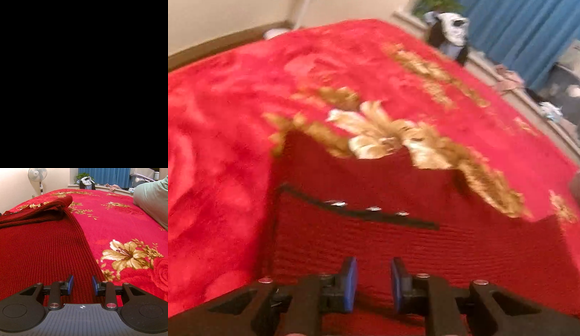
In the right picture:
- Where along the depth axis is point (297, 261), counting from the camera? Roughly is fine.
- about 6 in
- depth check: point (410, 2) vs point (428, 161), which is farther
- point (410, 2)
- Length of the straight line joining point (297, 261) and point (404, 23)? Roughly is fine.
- about 73 in
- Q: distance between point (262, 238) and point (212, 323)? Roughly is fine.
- about 6 in
